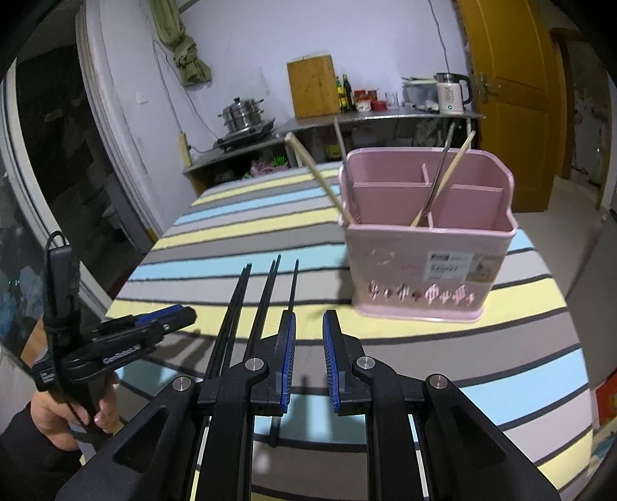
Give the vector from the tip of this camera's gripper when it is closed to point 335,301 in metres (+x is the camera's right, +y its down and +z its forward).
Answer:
(0.031, 0.011, 0.134)

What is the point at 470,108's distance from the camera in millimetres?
920

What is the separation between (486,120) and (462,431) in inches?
62.93

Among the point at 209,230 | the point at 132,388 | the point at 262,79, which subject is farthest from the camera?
the point at 262,79

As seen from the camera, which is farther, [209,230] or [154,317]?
[209,230]

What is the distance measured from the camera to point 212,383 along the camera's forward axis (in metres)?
0.071

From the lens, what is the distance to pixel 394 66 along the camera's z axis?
1103mm

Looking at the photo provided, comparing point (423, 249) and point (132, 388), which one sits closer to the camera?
point (423, 249)

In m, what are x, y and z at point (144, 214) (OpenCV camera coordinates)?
(-1.020, -0.284, 1.224)

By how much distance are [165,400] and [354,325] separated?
7.96 inches

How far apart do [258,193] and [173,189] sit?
104.8 centimetres

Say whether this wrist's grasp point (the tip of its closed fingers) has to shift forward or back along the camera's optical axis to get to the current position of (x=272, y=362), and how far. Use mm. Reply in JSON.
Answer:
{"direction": "back", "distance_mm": 47}

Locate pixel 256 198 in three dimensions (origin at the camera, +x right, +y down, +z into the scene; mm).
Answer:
(-121, -145, 546)

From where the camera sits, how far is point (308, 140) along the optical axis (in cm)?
142.3

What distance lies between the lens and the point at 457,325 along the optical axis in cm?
19.7

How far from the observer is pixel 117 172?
104.4 cm

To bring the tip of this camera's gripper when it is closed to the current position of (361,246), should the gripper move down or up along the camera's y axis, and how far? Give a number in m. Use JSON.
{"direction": "up", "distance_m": 0.046}

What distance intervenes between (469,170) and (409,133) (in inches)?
58.74

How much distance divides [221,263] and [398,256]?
0.955 feet

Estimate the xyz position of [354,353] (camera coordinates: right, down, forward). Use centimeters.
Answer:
(1.8, 3.7, 8.7)

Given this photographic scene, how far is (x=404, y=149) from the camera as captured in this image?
0.203m

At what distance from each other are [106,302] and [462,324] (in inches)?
51.94

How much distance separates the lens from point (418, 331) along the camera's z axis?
207 mm

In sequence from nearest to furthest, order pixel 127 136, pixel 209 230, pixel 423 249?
pixel 423 249
pixel 209 230
pixel 127 136

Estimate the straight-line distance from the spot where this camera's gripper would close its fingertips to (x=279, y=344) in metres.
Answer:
0.039

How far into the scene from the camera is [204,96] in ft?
4.586
